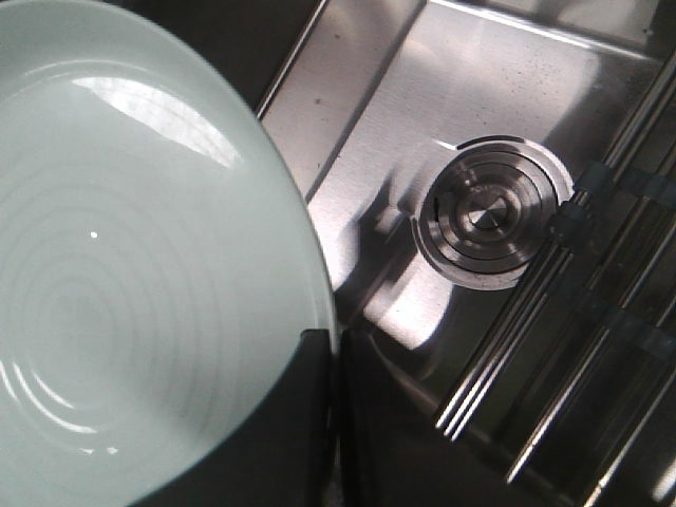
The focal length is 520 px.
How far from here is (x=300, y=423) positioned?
0.255 ft

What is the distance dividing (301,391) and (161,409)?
96mm

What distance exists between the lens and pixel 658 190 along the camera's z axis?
0.264 meters

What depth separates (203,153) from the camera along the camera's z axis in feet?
0.514

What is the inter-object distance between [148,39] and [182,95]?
21 millimetres

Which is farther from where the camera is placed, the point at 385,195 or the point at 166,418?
the point at 385,195

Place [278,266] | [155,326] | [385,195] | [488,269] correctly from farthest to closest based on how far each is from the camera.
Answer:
[385,195] > [488,269] > [155,326] > [278,266]

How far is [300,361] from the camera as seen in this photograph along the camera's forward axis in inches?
3.86

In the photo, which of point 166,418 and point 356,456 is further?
point 166,418

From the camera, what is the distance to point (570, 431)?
14.50 inches

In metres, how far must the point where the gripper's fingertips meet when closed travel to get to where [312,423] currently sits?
0.042

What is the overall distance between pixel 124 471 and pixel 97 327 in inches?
1.84

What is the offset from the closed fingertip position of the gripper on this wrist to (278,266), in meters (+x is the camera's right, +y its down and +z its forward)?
(-0.017, -0.022, 0.028)

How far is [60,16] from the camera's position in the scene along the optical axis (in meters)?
0.141

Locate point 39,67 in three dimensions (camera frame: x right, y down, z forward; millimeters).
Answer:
(-94, -54, 165)

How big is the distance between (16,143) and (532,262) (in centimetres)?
22.9

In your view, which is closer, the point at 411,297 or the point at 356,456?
the point at 356,456

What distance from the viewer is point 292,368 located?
95mm

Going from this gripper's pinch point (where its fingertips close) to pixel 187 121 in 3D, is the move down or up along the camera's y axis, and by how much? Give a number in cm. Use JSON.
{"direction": "up", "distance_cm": 6.5}

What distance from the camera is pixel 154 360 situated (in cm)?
16.8

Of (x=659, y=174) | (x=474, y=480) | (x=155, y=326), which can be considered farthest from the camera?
(x=659, y=174)

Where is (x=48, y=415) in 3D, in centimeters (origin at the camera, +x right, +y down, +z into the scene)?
(-9.9, 6.1, 18.0)

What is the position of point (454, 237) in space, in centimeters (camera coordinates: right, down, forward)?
(10.5, -0.1, 46.6)

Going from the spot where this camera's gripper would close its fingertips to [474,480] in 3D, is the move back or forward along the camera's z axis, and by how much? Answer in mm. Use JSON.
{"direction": "back", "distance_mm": 57}

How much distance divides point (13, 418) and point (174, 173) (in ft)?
0.342

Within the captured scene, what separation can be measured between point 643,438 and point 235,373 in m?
0.272

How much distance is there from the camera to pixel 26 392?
182mm
